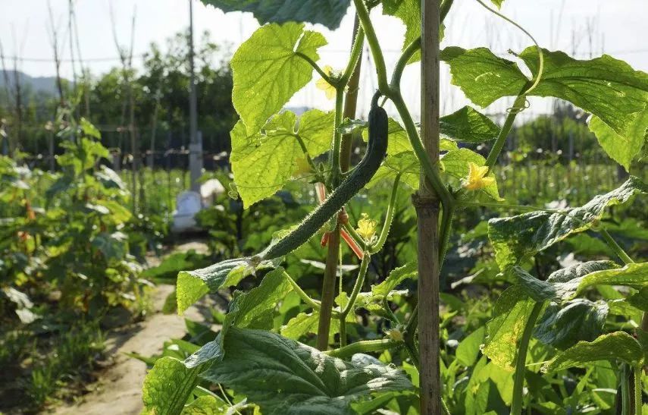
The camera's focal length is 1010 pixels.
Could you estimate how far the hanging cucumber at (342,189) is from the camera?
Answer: 1359 millimetres.
